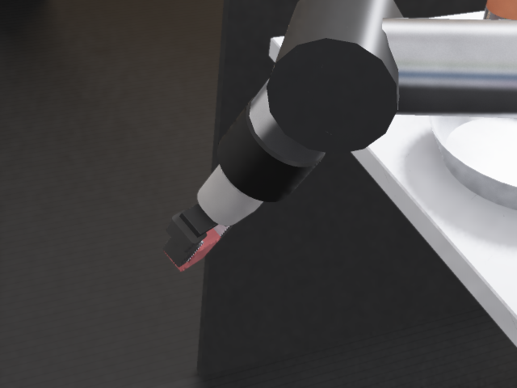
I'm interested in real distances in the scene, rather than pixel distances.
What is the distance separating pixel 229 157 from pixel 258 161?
0.090 feet

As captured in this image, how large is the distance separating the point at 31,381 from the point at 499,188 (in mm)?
1120

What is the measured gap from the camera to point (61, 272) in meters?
2.084

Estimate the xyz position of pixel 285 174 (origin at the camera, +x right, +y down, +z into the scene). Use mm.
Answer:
(19, -14, 695)

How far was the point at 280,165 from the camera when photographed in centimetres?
68.8

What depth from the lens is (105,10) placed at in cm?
308.2

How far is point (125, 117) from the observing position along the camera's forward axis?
2595 millimetres

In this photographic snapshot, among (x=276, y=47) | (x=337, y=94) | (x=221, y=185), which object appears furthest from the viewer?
(x=276, y=47)

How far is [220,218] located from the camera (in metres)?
0.746

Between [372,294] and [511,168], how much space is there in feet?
2.879

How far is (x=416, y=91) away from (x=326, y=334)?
1385mm

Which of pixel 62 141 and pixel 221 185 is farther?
pixel 62 141

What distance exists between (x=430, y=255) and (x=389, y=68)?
1.385 metres

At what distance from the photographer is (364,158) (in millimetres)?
1133

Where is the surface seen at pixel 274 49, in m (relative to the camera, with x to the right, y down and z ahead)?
(0.021, -0.196, 1.316)

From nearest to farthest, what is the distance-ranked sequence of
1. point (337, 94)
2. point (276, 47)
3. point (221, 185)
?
point (337, 94) → point (221, 185) → point (276, 47)

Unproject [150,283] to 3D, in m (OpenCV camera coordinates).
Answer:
(-0.232, 0.192, 2.083)

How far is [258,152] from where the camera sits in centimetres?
68.7

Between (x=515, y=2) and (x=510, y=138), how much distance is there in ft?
0.591

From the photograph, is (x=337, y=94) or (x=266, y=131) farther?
(x=266, y=131)

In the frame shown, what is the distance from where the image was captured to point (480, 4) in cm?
160.9

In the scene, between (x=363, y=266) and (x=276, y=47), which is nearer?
(x=276, y=47)

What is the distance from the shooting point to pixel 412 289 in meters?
1.994
